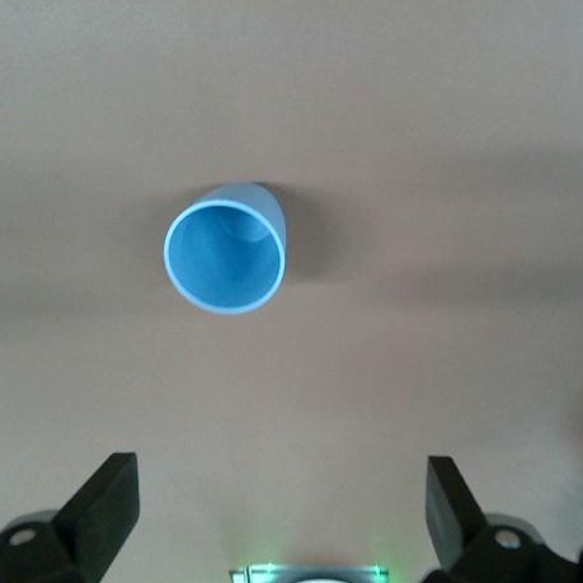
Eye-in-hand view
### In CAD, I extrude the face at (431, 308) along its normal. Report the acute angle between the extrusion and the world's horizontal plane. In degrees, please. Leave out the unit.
90

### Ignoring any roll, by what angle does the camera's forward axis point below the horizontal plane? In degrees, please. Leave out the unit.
64

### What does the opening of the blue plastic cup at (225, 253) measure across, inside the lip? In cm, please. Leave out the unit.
7.4

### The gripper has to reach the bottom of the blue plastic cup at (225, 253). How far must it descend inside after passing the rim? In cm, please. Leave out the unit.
10.0

